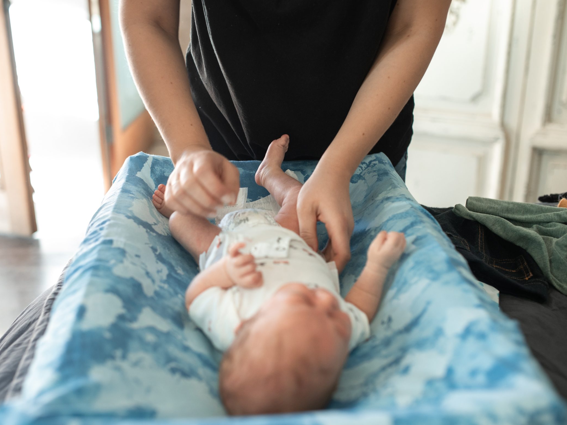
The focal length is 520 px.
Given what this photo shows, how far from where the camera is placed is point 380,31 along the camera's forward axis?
89 centimetres

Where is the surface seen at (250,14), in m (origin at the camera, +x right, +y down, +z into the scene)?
(-0.06, -0.34, 0.88)

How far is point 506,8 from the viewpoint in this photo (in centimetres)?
210

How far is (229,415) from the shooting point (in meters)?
0.60

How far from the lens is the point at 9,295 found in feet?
6.47

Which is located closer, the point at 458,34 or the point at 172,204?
the point at 172,204

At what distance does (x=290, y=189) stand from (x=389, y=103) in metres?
0.24

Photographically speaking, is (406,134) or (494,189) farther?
(494,189)

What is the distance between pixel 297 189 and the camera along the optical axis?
968mm

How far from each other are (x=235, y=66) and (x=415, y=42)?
0.31 metres

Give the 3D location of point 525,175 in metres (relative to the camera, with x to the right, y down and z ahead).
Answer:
(1.05, -0.16, 2.31)

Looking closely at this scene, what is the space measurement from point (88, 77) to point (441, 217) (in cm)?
277

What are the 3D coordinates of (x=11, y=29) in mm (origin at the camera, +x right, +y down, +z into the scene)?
(-1166, -782, 2148)

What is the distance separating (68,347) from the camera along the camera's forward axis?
0.50m

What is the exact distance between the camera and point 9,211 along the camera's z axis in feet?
7.96

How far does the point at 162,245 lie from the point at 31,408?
0.41m

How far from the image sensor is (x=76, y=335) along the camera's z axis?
1.68 ft

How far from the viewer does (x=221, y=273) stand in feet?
2.46

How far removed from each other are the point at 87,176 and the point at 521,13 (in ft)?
8.18

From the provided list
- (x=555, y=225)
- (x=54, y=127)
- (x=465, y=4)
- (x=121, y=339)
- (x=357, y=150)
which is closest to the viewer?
(x=121, y=339)

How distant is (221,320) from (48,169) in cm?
294

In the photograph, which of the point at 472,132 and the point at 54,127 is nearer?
the point at 472,132

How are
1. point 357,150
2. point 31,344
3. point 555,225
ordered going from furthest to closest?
1. point 555,225
2. point 357,150
3. point 31,344
